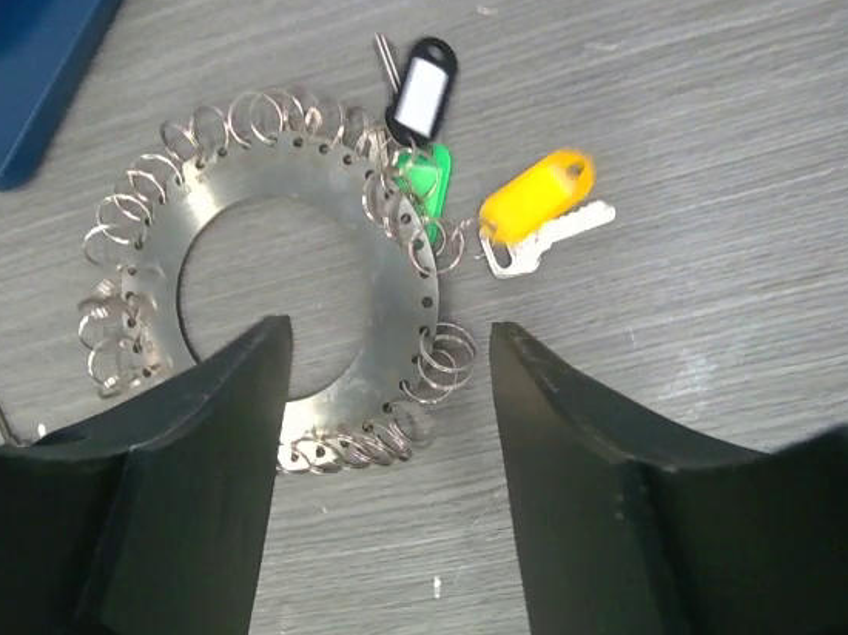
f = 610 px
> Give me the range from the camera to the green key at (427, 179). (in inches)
9.4 in
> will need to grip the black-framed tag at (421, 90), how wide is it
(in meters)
0.019 m
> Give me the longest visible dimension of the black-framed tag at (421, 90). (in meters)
0.044 m
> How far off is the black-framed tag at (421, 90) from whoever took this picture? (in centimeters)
23.5 cm
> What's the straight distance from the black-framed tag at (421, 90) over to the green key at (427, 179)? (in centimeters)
3.5 cm
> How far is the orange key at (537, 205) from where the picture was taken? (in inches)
9.0 in
